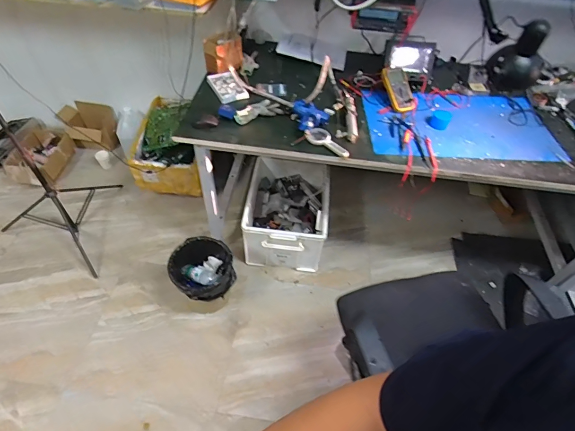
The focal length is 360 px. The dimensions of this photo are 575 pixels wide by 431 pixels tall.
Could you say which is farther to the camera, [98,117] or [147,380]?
[98,117]

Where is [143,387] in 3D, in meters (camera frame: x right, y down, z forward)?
(-0.580, 0.693, 1.448)

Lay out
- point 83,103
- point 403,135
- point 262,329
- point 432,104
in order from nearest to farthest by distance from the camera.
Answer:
point 403,135
point 432,104
point 262,329
point 83,103

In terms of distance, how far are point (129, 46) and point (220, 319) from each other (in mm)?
1714

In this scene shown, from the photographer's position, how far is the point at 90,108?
2.174 m

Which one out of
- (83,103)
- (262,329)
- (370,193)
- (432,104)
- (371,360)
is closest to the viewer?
(371,360)

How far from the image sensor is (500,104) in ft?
4.776

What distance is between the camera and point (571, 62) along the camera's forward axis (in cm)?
141.2

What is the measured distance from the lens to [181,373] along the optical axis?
4.880 feet

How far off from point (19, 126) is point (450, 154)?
99.52 inches

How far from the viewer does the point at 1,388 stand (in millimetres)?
1404

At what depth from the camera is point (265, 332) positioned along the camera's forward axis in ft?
5.233

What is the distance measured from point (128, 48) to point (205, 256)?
4.745ft

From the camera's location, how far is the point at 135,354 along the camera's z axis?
4.979 feet

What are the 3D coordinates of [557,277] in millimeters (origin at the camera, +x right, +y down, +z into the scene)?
(1303, 300, 1732)

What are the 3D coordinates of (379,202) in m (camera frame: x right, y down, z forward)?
(0.467, -0.068, 1.813)

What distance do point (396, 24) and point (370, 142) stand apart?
0.424 m

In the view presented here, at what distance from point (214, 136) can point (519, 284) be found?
1.054 metres

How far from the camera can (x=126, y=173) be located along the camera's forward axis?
2144mm

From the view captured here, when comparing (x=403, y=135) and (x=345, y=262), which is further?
(x=345, y=262)

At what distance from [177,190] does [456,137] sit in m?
1.340

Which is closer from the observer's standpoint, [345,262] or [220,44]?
[220,44]

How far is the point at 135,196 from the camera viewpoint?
2045 millimetres
